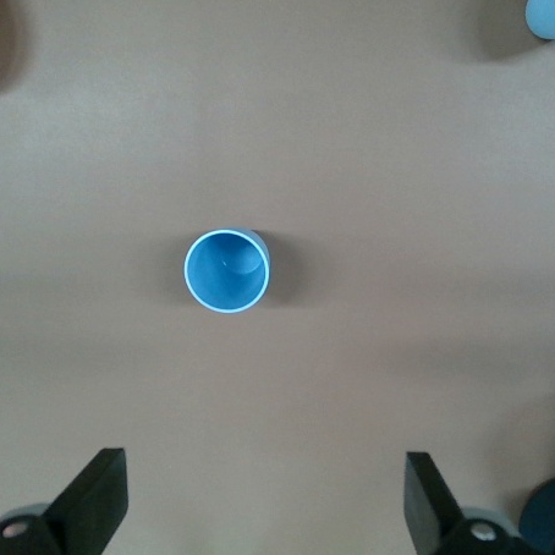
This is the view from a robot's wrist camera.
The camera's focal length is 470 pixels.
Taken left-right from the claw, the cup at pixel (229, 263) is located 6.8 cm to the left.
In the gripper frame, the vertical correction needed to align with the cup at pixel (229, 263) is 4.6 cm up.
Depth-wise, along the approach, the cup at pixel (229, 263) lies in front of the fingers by 38.5 cm.
